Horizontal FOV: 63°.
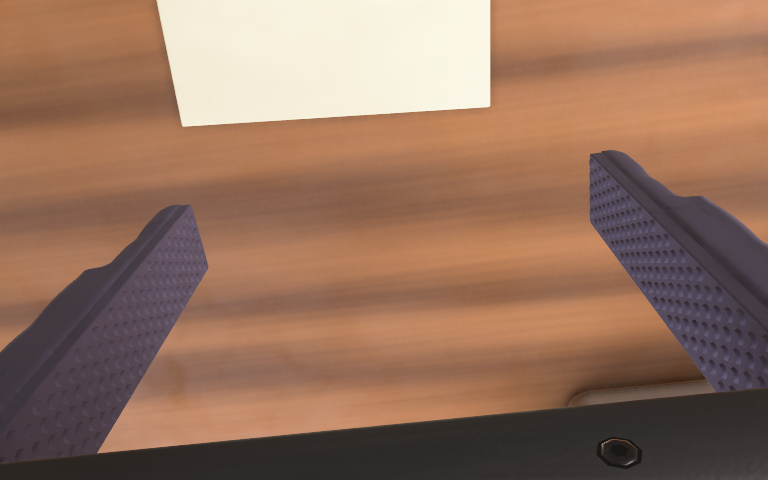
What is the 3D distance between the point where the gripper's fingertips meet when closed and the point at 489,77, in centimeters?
10.1

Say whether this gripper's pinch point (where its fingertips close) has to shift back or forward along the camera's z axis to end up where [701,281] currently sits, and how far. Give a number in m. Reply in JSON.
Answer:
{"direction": "back", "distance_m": 0.081}

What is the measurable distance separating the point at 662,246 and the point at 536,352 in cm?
20.0

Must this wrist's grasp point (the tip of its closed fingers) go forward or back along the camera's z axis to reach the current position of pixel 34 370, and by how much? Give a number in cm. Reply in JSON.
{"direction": "back", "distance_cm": 8.5}

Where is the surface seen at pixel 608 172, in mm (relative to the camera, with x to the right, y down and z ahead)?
(65, -19, 181)

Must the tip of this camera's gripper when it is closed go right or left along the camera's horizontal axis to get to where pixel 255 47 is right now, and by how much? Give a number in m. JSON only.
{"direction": "left", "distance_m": 0.058}

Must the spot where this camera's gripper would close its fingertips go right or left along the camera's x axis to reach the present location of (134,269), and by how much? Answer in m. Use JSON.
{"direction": "left", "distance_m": 0.067}

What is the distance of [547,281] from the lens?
0.318m

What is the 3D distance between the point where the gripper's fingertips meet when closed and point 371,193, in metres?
0.094

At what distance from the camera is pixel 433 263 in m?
0.315

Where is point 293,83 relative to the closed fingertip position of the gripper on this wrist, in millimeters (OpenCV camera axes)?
(-42, -60, 70)

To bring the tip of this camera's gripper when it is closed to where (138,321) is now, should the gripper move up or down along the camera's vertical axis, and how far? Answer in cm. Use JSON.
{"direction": "down", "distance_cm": 3.0}

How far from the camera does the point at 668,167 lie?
0.959ft

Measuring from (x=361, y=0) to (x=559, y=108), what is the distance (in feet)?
0.325

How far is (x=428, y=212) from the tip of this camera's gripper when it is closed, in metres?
0.098

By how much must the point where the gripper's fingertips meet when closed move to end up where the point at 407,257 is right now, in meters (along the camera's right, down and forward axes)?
(0.009, 0.018, 0.106)

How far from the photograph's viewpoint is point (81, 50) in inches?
10.86

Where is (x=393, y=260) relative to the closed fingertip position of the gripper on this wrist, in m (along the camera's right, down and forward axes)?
(0.002, 0.019, 0.107)

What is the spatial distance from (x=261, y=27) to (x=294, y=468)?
0.231m

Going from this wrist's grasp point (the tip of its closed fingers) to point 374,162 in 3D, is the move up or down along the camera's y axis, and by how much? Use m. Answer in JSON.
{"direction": "up", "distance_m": 0.027}
